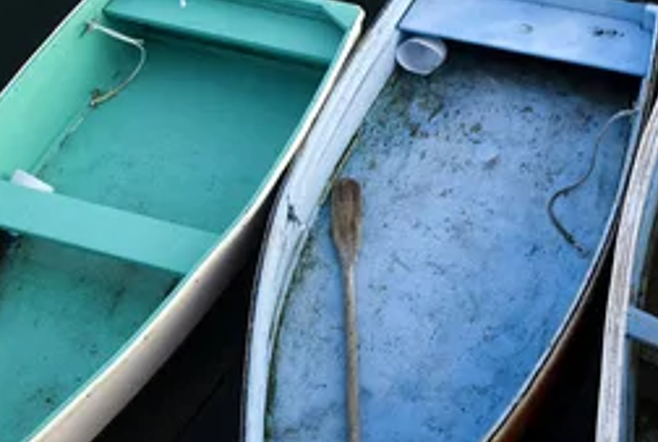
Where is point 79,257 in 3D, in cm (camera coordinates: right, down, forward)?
(-171, 26, 815)

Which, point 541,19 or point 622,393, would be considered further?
point 541,19

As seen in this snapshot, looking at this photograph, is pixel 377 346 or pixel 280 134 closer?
pixel 377 346

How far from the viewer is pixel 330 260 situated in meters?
7.92

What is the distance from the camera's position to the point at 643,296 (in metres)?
7.35

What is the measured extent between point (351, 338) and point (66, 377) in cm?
187

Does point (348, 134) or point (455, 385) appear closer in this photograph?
point (455, 385)

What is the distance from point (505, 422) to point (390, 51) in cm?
335

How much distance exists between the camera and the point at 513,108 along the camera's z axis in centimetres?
873

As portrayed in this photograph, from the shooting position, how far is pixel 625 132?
27.5ft

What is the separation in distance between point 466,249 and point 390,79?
5.52ft

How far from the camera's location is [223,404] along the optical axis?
26.5 feet

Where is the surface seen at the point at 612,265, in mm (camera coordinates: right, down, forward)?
(1712, 268, 6976)

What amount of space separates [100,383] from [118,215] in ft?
4.43

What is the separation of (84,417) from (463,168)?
319 cm

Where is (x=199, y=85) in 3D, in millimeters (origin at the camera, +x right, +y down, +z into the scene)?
(-998, -1048, 9234)

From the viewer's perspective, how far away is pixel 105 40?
363 inches

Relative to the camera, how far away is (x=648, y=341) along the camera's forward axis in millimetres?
6541

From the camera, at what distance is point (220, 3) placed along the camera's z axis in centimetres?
919

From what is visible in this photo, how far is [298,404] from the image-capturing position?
23.6ft

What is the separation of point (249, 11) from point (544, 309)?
336 centimetres
